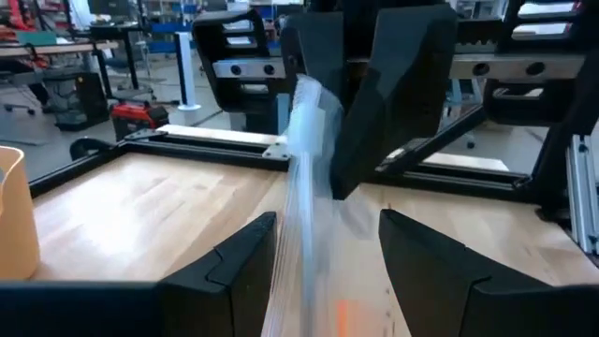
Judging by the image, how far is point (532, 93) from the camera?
0.449 feet

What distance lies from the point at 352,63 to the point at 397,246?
8.0 centimetres

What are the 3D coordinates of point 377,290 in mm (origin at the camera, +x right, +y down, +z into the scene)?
(75, 118, 299)

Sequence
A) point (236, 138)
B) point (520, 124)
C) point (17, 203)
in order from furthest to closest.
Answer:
point (236, 138)
point (17, 203)
point (520, 124)

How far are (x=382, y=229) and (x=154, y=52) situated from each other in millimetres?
5325

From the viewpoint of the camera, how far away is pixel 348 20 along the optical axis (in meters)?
0.135

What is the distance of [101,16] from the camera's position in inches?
146.58

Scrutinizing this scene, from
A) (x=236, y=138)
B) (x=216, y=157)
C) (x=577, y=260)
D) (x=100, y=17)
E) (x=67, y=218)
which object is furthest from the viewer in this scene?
(x=100, y=17)

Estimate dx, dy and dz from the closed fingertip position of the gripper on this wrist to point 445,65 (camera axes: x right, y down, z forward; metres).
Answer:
(0.045, -0.060, 0.007)

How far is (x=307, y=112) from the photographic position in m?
0.090

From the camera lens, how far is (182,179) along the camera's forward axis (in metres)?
0.506

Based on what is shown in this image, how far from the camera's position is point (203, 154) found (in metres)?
0.571

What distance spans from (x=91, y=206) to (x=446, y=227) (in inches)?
19.34

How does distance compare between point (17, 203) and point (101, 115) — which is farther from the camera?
point (101, 115)

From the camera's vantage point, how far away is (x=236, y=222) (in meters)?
0.398

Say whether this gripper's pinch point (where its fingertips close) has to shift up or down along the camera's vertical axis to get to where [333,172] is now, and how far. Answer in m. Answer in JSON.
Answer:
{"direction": "up", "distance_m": 0.019}

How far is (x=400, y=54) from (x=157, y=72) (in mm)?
5365

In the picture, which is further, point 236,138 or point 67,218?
point 236,138

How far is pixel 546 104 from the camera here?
0.135 m

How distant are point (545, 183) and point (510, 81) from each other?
0.409 m

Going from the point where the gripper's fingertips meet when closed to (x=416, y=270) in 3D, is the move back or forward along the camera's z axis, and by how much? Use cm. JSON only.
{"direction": "back", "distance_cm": 2.8}

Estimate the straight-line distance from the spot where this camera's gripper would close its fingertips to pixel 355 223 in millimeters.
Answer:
305

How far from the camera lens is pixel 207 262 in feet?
0.219

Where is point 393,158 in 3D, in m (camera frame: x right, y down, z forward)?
(0.154, -0.021, 0.507)

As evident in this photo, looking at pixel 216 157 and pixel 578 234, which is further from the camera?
pixel 216 157

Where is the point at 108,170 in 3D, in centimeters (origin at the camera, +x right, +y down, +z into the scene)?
(-34.0, 0.0, 53.0)

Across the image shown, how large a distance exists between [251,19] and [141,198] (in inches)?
15.06
